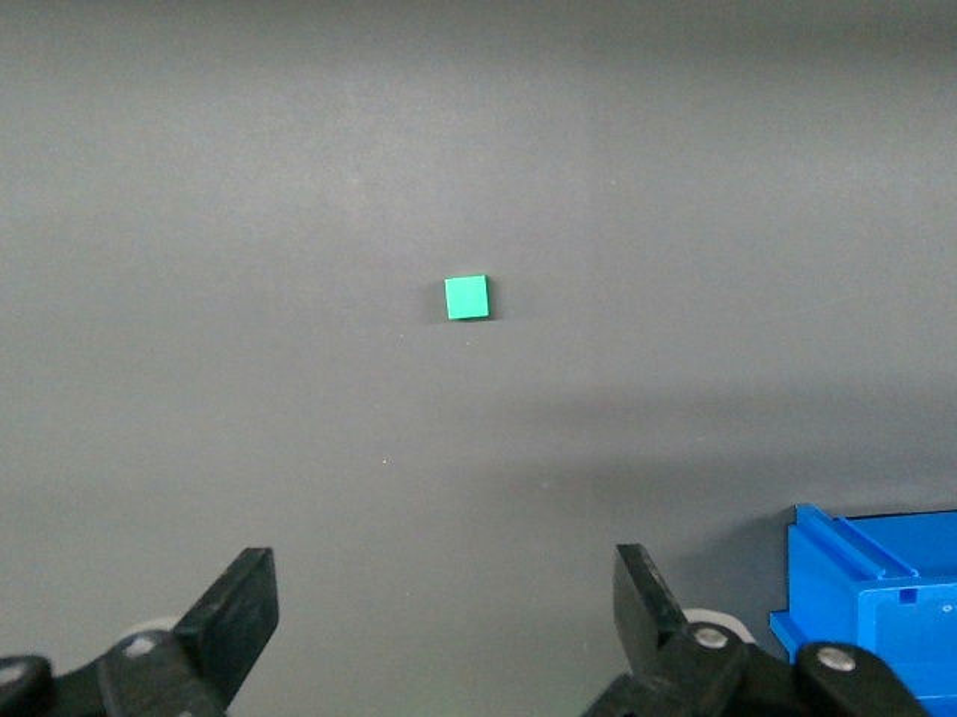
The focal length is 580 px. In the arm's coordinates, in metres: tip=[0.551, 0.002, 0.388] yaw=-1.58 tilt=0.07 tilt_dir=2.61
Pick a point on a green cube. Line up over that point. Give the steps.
Green cube: pixel (465, 298)
Spot straight below the gripper: (487, 368)
Gap right in the picture ~ -0.017 m
Gap up in the picture ~ 0.068 m
Picture right, in the arm's axes = (cos(yaw), sin(yaw)) = (cos(-1.58), sin(-1.58)) = (-0.009, -1.000)
Picture up, in the arm's axes = (-sin(yaw), cos(yaw)) = (1.000, -0.009)
Move = gap right * picture right + gap up * picture up = -0.017 * (-0.009, -1.000) + 0.068 * (1.000, -0.009) = (0.068, 0.016) m
Target = tip + move = (0.551, 0.002) + (0.068, 0.016) = (0.619, 0.018) m
Distance to move = sqrt(0.068**2 + 0.016**2) = 0.070 m
Lined up to begin with (within 0.02 m)? 0.070 >= 0.02, so no
